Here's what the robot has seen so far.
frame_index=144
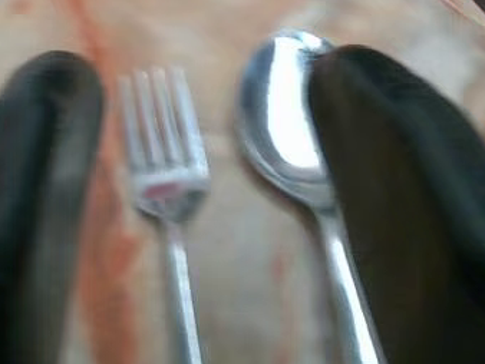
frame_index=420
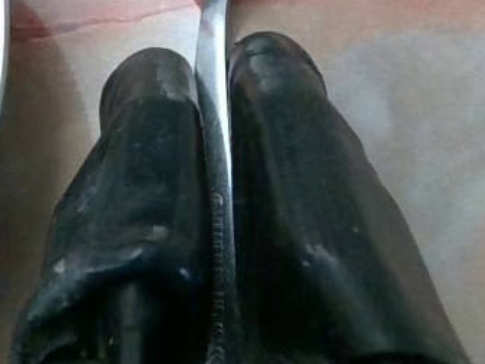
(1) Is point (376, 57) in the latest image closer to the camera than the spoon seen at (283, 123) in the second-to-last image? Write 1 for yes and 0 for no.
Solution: 1
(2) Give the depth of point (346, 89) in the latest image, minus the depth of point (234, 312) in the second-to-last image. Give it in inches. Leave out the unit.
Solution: -2.0
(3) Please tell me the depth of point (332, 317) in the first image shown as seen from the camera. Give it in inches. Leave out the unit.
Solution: 6.0
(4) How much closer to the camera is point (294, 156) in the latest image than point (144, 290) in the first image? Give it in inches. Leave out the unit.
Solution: 3.4
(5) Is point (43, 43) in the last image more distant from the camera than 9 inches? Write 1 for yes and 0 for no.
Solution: 0
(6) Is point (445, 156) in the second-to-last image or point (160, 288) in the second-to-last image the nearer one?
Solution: point (445, 156) in the second-to-last image
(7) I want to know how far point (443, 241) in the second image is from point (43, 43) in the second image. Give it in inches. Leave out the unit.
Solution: 3.1
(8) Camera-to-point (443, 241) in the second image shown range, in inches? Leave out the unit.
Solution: 3.8
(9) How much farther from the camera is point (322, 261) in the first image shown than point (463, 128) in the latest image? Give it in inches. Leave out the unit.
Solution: 2.4
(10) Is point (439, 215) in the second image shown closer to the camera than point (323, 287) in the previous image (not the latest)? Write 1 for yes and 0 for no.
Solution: 1
